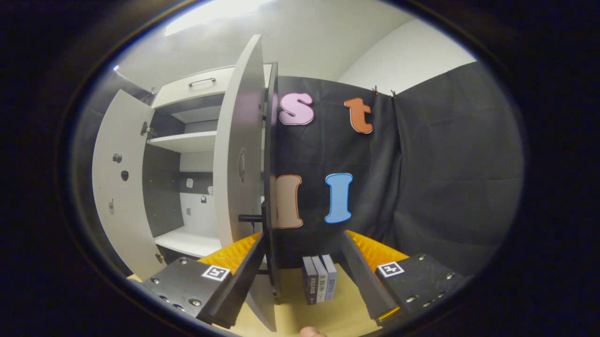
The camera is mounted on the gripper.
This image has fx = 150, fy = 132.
Tell me which of the point at (375, 186) and the point at (322, 256) is more distant from the lens. Answer: The point at (375, 186)
Give me the direct distance from the point at (279, 130) to the point at (242, 142). Roughly is fine. Answer: ~23 inches
Does the camera see the point at (242, 142) from a shorter distance than the point at (387, 230)? (yes/no) Answer: Yes
Report the depth value at the point at (279, 130). Roughly is fine. Answer: ~29 inches
